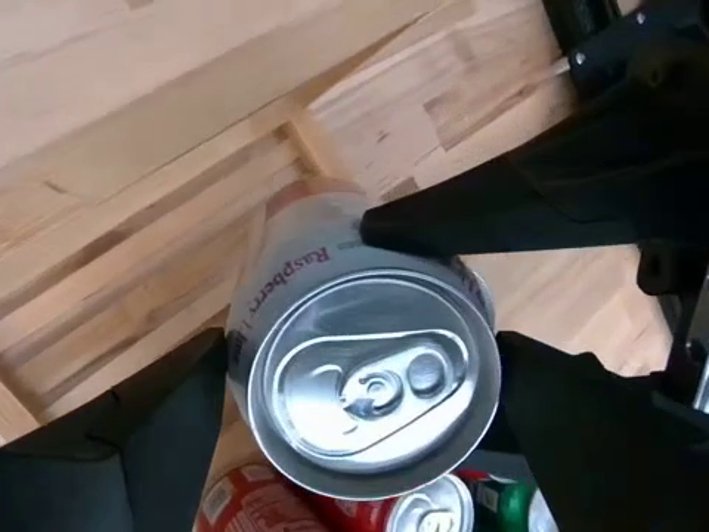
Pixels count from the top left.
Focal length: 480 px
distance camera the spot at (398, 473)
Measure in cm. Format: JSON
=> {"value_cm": 10.7}
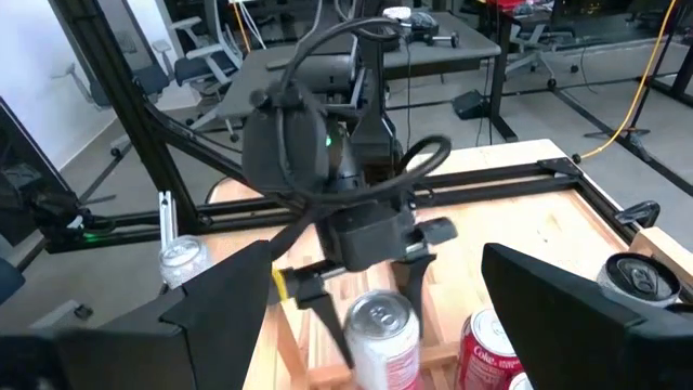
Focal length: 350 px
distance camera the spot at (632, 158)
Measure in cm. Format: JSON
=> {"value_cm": 210.9}
